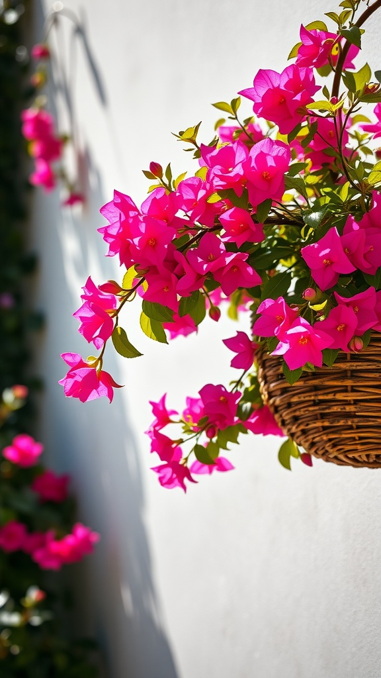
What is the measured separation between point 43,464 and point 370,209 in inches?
80.6

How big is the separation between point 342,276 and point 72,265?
174 centimetres

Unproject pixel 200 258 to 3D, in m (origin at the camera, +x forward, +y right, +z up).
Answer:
(0.64, 0.01, 0.07)

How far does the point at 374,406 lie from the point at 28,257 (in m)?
2.23

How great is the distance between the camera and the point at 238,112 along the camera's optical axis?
1.26m

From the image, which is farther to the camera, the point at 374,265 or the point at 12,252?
the point at 12,252

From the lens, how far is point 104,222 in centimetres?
195

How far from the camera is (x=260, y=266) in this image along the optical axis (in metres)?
0.70

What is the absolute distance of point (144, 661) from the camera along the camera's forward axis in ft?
5.49

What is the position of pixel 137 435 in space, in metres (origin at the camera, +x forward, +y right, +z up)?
(1.76, -0.13, -0.24)

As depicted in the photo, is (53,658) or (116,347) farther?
(53,658)

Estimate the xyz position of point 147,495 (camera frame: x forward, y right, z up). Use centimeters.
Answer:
(170, -10, -37)

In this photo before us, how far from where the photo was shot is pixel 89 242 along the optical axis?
2121 millimetres

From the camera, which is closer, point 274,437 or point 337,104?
point 337,104

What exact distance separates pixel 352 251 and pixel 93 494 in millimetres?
1656

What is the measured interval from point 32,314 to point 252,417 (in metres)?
1.91

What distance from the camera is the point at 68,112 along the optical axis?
2.38 metres

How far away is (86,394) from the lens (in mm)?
666

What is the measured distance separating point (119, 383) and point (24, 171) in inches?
51.0

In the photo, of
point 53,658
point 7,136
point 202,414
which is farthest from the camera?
point 7,136

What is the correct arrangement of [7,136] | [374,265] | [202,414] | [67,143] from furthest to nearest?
1. [7,136]
2. [67,143]
3. [202,414]
4. [374,265]

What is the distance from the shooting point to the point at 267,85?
633 millimetres

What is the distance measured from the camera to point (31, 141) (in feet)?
7.89
